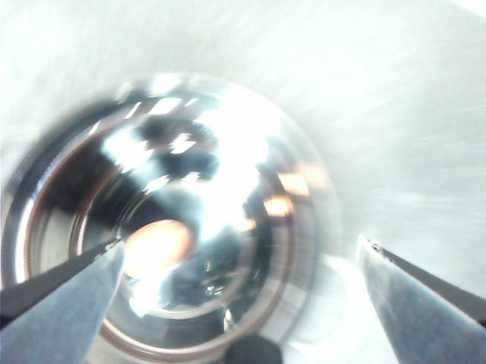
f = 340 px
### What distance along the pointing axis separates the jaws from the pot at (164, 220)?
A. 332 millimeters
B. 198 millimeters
B.

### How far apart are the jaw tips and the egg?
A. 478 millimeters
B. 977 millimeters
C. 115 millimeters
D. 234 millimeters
D.

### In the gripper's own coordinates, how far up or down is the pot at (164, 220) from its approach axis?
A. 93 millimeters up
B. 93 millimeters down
B.

